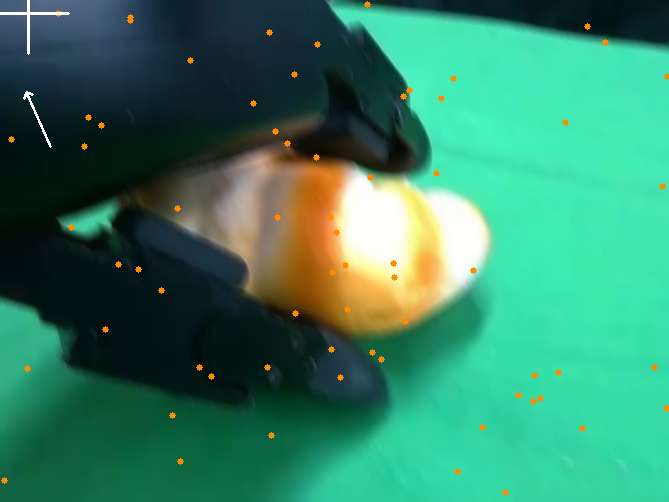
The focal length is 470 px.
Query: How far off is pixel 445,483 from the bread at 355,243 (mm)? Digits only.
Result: 59
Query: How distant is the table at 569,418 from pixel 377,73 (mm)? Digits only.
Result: 104
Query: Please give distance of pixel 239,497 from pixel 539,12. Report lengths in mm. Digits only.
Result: 827
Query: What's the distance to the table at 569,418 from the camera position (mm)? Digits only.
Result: 120
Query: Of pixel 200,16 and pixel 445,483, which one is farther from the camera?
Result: pixel 445,483
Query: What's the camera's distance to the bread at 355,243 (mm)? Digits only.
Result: 107
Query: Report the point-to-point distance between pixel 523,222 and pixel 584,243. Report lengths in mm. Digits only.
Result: 23
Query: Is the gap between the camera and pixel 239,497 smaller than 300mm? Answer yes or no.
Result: Yes.
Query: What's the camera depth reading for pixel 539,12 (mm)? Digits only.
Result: 725
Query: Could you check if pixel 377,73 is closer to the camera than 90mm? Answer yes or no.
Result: No.
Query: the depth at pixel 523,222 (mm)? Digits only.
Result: 191
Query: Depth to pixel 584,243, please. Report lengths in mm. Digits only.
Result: 181
